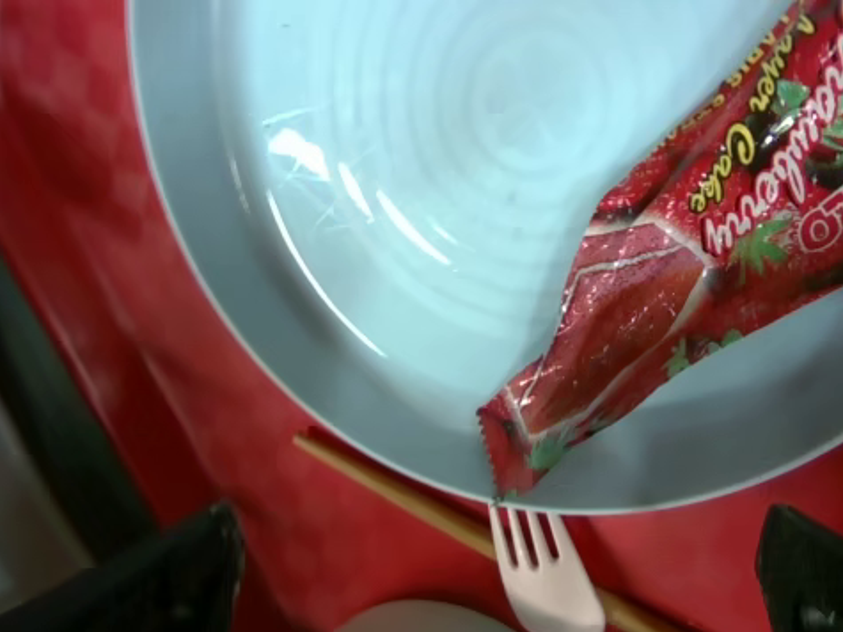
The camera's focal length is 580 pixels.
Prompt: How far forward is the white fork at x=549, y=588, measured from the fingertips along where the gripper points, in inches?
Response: 1.7 in

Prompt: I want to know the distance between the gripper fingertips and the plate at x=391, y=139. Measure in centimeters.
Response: 9.5 cm

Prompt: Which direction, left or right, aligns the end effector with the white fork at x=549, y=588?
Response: right

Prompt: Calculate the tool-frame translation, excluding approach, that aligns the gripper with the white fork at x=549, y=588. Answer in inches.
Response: 0.6 in to the right / 2.5 in down

